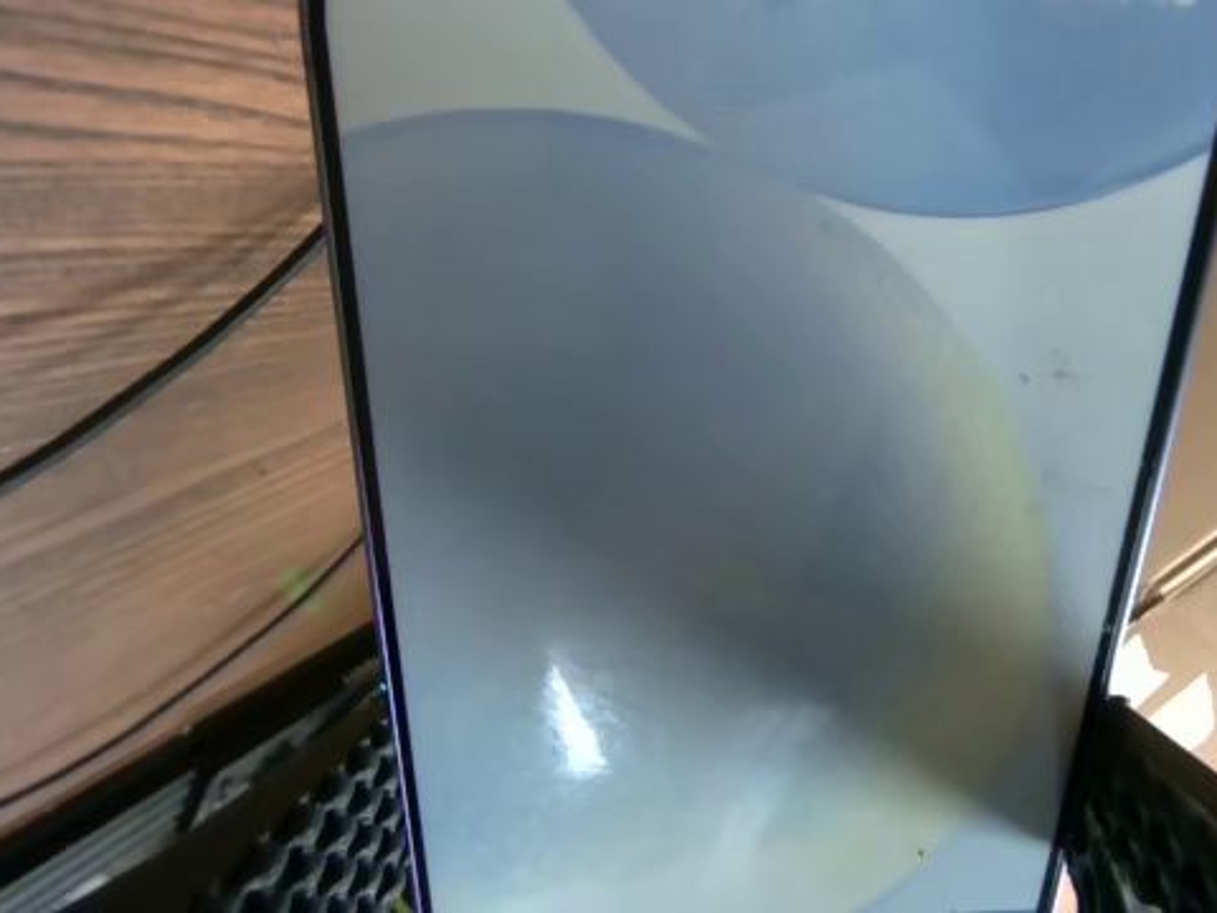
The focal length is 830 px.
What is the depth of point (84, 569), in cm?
25.0
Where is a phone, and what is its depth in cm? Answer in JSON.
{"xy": [774, 244], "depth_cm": 6.8}
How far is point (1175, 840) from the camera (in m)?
0.080
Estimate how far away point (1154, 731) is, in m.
0.089
